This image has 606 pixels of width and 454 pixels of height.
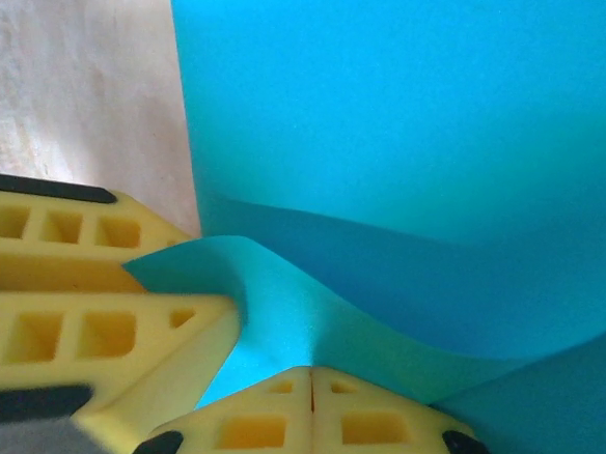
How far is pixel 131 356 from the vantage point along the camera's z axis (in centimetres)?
7.6

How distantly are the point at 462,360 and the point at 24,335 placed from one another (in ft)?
0.256

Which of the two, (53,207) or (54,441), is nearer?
(54,441)

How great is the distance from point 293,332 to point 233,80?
0.187ft

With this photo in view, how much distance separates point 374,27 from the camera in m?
0.062

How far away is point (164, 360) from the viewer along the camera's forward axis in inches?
3.04

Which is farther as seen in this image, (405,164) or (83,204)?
(83,204)

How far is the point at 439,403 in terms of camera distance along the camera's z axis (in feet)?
0.230

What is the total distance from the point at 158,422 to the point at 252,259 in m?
0.039

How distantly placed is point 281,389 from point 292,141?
1.93 inches

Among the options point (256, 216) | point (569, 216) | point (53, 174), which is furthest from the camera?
point (53, 174)

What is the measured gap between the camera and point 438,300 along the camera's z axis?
6.5 cm

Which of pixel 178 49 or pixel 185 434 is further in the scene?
pixel 178 49

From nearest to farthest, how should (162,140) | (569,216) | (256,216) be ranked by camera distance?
(569,216)
(256,216)
(162,140)

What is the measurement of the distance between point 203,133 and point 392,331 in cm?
6.5

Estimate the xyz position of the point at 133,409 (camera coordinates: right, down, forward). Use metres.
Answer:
(-0.030, 0.033, 0.072)

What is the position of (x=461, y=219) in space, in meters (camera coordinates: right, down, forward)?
(0.023, -0.001, 0.060)

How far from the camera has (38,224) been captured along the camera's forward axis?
0.092m

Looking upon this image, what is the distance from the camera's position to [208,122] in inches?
3.89

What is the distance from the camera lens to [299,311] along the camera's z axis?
0.089 metres

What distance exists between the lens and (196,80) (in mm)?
98

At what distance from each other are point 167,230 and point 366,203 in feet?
0.185

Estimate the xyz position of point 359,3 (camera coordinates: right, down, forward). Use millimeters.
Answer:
(9, -35, 63)
